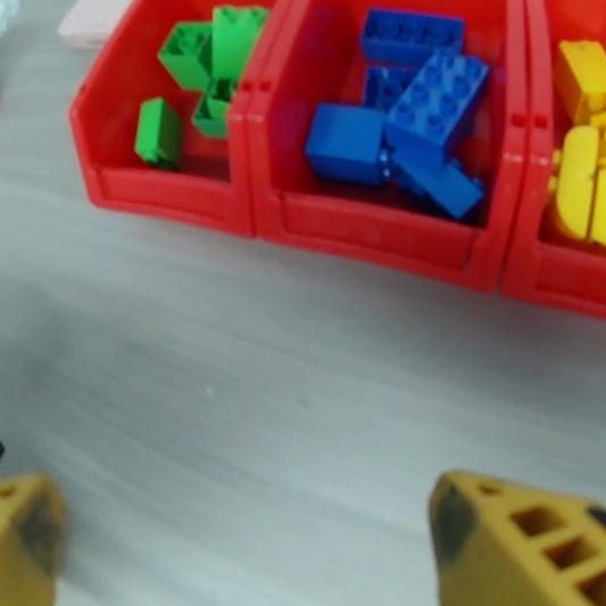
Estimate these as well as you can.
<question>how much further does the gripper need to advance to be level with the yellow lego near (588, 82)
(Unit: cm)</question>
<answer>Estimated 15.7 centimetres.</answer>
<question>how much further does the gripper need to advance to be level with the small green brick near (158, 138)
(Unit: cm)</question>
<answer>Estimated 23.0 centimetres.</answer>
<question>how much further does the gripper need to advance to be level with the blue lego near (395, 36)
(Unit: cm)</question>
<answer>Estimated 23.4 centimetres.</answer>
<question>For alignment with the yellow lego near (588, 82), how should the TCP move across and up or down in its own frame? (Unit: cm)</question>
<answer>Go 18.1 centimetres right and 8.7 centimetres up.</answer>
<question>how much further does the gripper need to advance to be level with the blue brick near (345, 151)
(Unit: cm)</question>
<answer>Estimated 17.4 centimetres.</answer>
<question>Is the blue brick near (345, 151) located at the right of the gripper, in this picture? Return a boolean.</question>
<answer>true</answer>
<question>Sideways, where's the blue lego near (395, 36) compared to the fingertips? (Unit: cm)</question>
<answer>8.5 centimetres right.</answer>
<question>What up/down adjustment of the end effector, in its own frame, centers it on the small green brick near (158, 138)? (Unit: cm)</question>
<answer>The gripper should go 2.6 centimetres up.</answer>
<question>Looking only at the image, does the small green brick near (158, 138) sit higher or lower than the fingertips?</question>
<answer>The small green brick near (158, 138) is higher in the image.</answer>
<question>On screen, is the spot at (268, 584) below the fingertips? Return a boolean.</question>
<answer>True.</answer>
